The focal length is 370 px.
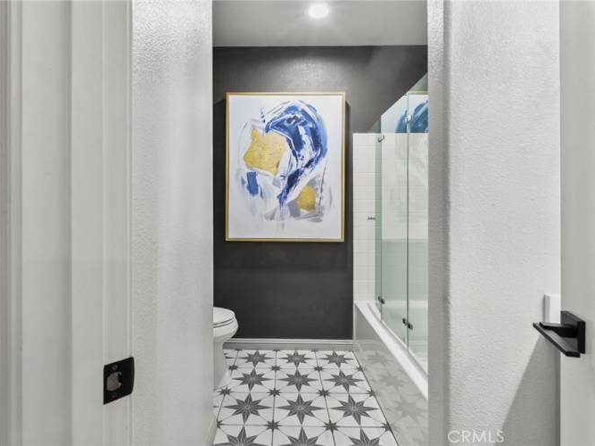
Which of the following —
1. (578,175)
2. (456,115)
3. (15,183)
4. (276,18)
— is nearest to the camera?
(15,183)

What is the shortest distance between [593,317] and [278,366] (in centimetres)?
218

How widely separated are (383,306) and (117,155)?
2214mm

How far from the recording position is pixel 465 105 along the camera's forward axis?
1025 millimetres

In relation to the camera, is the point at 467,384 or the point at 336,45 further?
the point at 336,45

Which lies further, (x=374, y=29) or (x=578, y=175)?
(x=374, y=29)

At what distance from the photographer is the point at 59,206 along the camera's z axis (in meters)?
0.46

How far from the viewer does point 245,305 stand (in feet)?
9.61

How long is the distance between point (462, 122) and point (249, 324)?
7.69 ft

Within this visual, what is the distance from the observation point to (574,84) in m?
0.72

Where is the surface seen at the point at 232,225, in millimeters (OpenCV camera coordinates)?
(-512, 18, 2871)

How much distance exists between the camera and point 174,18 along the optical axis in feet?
3.81

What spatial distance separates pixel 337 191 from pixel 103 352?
8.09 feet

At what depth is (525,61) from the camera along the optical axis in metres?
1.03

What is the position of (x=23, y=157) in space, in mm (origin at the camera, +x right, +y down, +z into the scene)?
(-329, -79, 428)

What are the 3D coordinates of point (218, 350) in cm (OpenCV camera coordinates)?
(-48, 78, 225)

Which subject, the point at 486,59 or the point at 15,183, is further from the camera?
the point at 486,59

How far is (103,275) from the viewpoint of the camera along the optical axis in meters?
0.51

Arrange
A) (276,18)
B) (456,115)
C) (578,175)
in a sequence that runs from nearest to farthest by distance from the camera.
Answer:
1. (578,175)
2. (456,115)
3. (276,18)

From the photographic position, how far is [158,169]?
3.34 feet

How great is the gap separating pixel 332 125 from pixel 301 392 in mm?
1900

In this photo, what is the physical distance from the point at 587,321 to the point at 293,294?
235 cm

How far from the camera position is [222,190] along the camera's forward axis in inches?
114
